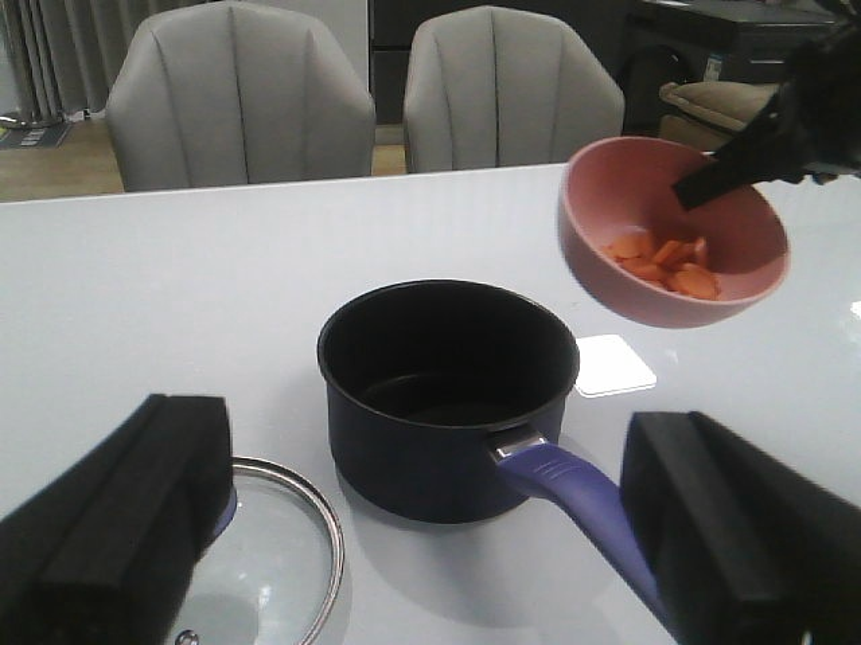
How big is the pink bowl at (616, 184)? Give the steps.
Physical size ≈ 12.8 cm
Edge pixels: (560, 232), (783, 232)
Apparent size = 783 - 560 = 223 px
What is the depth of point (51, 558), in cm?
7.4
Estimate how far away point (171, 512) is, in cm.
8.7
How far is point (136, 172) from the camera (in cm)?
108.2
